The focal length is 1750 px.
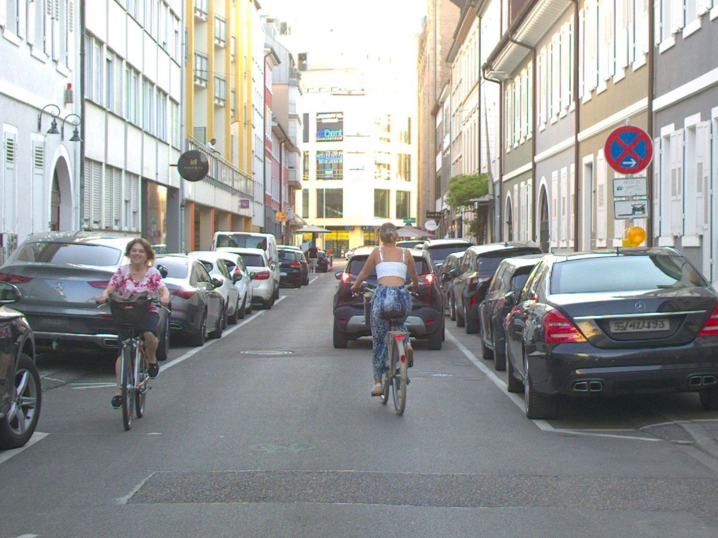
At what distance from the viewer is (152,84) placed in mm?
48480

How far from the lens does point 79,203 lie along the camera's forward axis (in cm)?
3732

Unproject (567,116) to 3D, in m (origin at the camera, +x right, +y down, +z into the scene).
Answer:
(5.92, -4.29, 49.44)

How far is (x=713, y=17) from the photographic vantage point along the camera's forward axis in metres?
28.3

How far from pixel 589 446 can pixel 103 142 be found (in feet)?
86.6

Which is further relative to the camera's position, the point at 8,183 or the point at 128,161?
the point at 128,161

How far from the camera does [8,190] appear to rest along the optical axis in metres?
29.4

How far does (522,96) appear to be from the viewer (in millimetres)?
64545

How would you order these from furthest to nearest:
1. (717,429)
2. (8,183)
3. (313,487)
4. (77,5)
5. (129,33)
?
(129,33), (77,5), (8,183), (717,429), (313,487)

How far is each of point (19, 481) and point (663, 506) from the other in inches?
165

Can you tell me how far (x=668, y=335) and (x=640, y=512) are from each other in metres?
4.50

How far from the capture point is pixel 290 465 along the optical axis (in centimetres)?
1226

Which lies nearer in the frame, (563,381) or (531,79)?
(563,381)

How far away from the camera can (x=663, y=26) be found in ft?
107

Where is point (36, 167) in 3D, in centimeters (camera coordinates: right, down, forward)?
(-586, -183, 3186)

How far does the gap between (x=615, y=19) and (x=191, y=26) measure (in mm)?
22422

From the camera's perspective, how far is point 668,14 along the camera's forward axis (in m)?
31.9

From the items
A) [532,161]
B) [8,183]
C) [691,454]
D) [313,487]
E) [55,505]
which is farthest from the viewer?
[532,161]

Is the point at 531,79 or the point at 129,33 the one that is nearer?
the point at 129,33

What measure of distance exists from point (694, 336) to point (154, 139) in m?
34.5

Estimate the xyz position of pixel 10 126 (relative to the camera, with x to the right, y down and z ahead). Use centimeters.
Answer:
(-588, -239, 2957)

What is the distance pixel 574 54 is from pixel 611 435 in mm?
33542

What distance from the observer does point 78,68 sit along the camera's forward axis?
119ft
